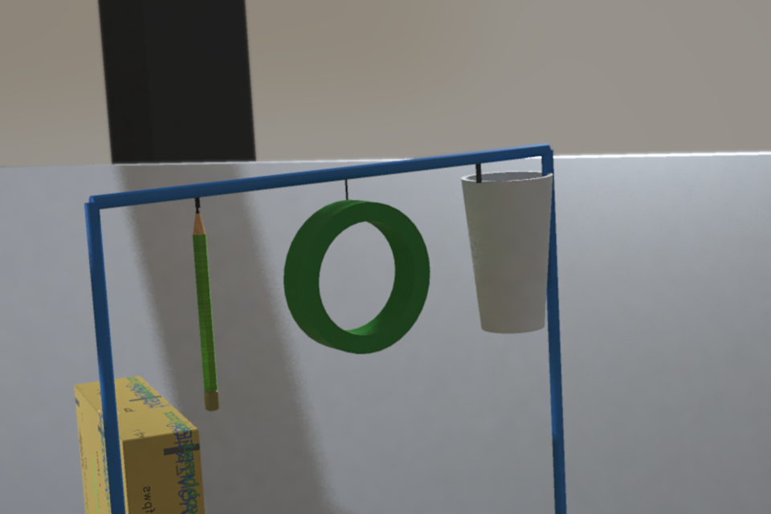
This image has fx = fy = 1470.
Query: depth check: pixel <54, 450> beyond pixel <545, 278>? Answer yes or no.
Result: Yes.
Query: How far away from the viewer does the pencil near <205, 315> sit, in millimeters?
Result: The camera sees the pencil near <205, 315> at a depth of 932 millimetres.
Query: Compute the depth of the cup near <509, 247> in camera coordinates. Use millimeters.
Result: The estimated depth of the cup near <509, 247> from the camera is 1047 millimetres.
Query: For this image, determine the depth of pixel <378, 434>. Use millimeters.
Result: Seen from the camera, pixel <378, 434> lies at a depth of 1641 millimetres.
Query: distance camera pixel <24, 391>
Use millimeters.
Result: From the viewpoint of this photo, pixel <24, 391> is 1816 millimetres away.
